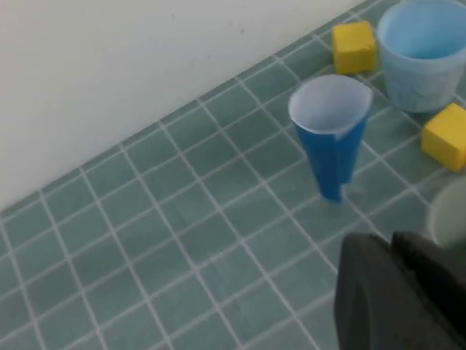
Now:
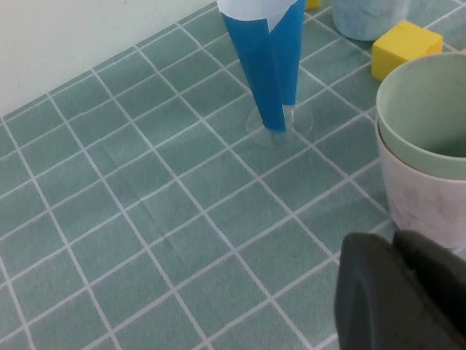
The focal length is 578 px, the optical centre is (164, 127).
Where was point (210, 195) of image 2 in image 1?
[272, 259]
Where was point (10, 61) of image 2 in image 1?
[89, 121]
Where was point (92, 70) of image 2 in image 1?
[160, 122]
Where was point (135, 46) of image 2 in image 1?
[199, 99]
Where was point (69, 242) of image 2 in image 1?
[148, 296]
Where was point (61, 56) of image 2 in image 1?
[133, 113]
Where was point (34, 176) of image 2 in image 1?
[114, 229]
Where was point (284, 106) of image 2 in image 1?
[342, 184]
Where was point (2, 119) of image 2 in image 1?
[81, 169]
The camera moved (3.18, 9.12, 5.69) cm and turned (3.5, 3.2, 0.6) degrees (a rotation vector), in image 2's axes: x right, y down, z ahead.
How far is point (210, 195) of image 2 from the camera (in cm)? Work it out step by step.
In image 1: (272, 259)
Lens distortion: small
With the camera's turn undone = (272, 259) rotated by (-3.5, -3.2, -0.6) degrees = (242, 294)
Shift in y = 294 - 195 = 99 px
Pixels from centre = 294 - 127 = 167 px
Depth = (focal length * move down - pixels from centre * move ahead) / shift = (578 * 9.12 - 167 * 5.69) / 99 = (5271.36 - 950.23) / 99 = 4321.13 / 99 = 43.6 cm
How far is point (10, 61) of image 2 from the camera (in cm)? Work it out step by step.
In image 1: (89, 121)
Lens distortion: small
With the camera's turn undone = (89, 121) rotated by (-3.5, -3.2, -0.6) degrees = (56, 157)
Shift in y = 157 - 61 = 96 px
Pixels from centre = 157 - 127 = 30 px
Depth = (focal length * move down - pixels from centre * move ahead) / shift = (578 * 9.12 - 30 * 5.69) / 96 = (5271.36 - 170.7) / 96 = 5100.66 / 96 = 53.1 cm
